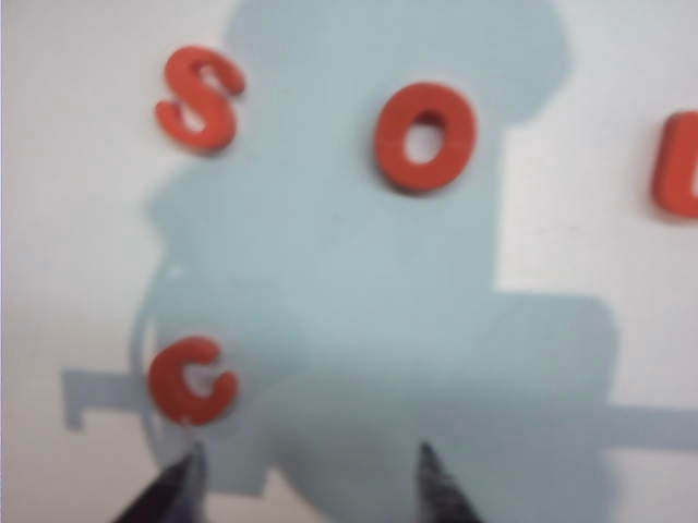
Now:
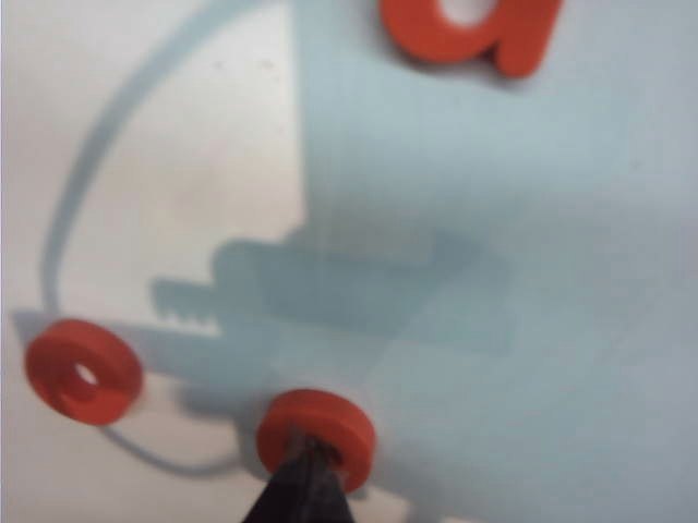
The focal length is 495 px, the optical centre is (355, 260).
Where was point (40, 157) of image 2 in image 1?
[400, 294]
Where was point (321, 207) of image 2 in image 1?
[599, 308]
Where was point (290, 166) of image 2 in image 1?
[579, 282]
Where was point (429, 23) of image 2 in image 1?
[680, 195]
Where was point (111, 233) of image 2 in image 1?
[441, 343]
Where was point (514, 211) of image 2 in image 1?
out of view
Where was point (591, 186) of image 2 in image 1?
out of view
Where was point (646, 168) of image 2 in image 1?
out of view
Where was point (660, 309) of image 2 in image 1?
out of view
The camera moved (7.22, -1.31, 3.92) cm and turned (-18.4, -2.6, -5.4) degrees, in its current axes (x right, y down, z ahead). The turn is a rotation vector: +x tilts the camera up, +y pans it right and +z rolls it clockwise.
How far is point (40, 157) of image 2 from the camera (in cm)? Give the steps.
Match in image 1: (400, 294)
Lens distortion: small
Corrected for the turn = (400, 294) rotated by (18.4, 2.6, 5.4) degrees = (429, 138)
Parallax in x = 429 − 40 = 389 px
Pixels from centre = 429 − 355 = 74 px
Depth = (focal length × move right − pixels from centre × move ahead) / parallax = (495 × 7.22 − 74 × 3.92) / 389 = (3573.9 − 290.08) / 389 = 3283.82 / 389 = 8.4 cm
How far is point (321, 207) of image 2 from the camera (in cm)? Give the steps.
Match in image 1: (599, 308)
Lens distortion: small
Corrected for the turn = (599, 308) rotated by (18.4, 2.6, 5.4) degrees = (633, 172)
Parallax in x = 633 − 321 = 312 px
Pixels from centre = 633 − 355 = 278 px
Depth = (focal length × move right − pixels from centre × move ahead) / parallax = (495 × 7.22 − 278 × 3.92) / 312 = (3573.9 − 1089.76) / 312 = 2484.14 / 312 = 8.0 cm
